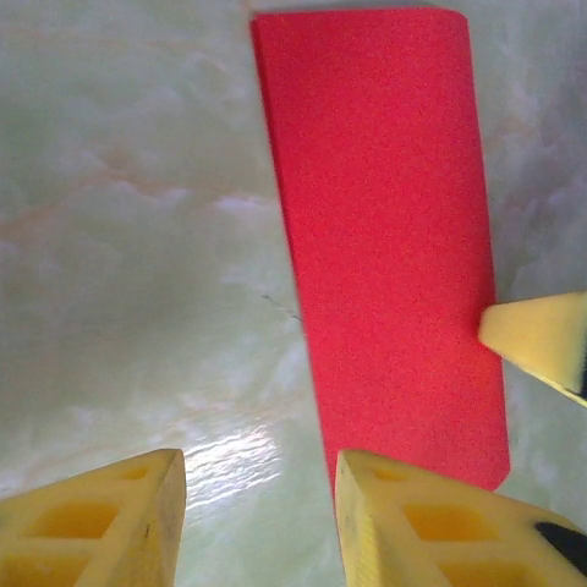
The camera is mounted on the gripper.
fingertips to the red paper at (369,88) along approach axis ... 0.12 m
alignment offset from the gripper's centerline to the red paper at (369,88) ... 0.04 m right, then 0.05 m up
